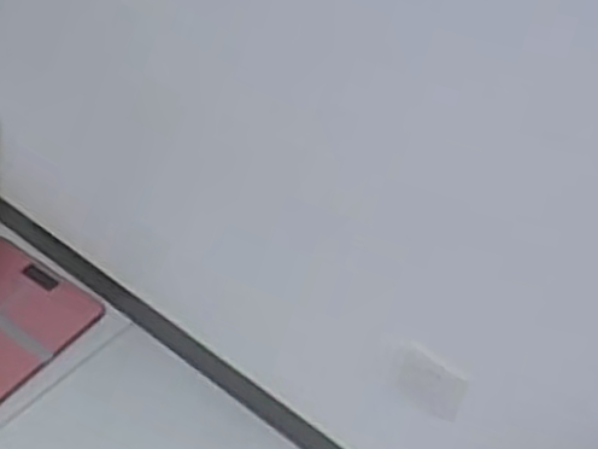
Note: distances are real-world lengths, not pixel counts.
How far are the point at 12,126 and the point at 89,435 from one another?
0.536m

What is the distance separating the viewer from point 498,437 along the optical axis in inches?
43.83

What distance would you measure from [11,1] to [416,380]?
0.794m

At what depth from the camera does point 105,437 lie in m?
1.380

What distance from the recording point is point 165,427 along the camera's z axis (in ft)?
4.623

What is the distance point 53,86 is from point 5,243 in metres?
0.338

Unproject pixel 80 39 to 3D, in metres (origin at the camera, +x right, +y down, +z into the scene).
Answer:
(-0.320, -0.270, 1.327)

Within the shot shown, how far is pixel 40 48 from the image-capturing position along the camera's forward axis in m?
1.381

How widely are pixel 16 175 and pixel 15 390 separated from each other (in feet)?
1.277

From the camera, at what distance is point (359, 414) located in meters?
1.272

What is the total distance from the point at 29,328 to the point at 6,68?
1.396 ft

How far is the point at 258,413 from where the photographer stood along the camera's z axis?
4.694ft

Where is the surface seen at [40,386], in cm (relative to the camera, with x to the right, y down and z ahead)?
(-40.4, 25.3, 140.7)

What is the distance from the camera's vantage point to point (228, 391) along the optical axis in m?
1.458

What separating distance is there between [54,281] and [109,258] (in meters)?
0.119

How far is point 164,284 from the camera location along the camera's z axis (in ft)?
4.713

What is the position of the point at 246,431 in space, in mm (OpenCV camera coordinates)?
(-83, 322, 1422)

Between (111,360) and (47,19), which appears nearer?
(47,19)

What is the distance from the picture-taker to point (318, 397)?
132.5 cm
